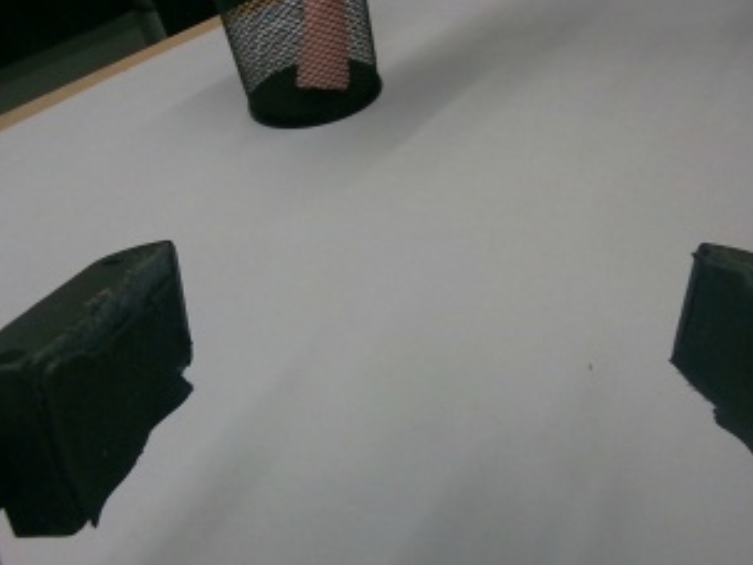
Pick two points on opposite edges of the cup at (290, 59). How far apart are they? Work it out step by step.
Physical size ≈ 7.9 cm
Opposite edges: (236, 59), (375, 59)
Size in pixels = 375 - 236 = 139 px
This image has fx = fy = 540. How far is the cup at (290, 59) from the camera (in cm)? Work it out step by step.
Depth = focal length · physical size / size in pixels = 540 · 7.9 / 139 = 30.7 cm
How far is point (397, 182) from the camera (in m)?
0.255
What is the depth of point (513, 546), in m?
0.129
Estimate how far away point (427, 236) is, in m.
0.222
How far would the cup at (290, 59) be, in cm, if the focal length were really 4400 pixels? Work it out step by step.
Depth = focal length · physical size / size in pixels = 4400 · 7.9 / 139 = 250.1 cm
